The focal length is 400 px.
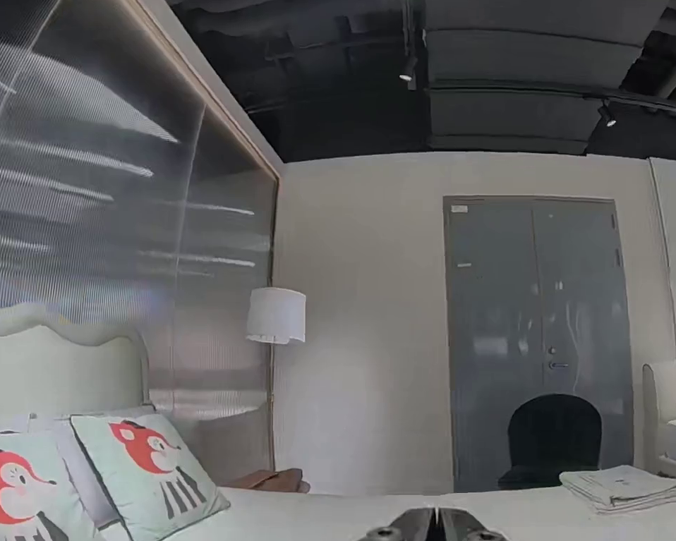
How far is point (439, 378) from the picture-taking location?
2.765 meters

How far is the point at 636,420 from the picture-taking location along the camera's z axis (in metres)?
2.288

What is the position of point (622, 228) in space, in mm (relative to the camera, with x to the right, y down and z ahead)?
(2281, -447, 2718)

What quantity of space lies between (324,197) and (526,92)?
1.789 m

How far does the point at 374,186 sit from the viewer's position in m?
3.321

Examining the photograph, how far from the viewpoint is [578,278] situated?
271.4cm

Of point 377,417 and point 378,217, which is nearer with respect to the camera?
point 377,417

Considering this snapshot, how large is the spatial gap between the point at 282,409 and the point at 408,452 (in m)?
1.026

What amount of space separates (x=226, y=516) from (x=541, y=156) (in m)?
3.351

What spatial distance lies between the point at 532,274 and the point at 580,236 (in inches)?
21.17

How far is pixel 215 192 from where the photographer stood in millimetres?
2562

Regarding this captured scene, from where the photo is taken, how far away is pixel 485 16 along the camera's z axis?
187.0cm

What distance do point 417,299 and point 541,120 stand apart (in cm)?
169.9

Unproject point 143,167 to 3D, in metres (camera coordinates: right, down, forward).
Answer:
(-0.971, -0.526, 1.851)

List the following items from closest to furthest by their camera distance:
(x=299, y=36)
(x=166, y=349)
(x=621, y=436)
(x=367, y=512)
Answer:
(x=367, y=512) → (x=166, y=349) → (x=621, y=436) → (x=299, y=36)

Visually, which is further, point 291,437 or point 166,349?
point 291,437

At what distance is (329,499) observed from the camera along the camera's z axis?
1222 millimetres

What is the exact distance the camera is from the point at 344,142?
3537 mm

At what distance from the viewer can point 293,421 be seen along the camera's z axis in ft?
9.626

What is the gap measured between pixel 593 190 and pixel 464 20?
1873 millimetres

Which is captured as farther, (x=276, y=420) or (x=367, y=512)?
(x=276, y=420)

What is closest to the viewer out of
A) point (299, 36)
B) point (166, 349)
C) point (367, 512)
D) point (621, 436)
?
point (367, 512)

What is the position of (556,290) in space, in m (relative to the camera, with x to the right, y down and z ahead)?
(1.647, 0.111, 2.736)
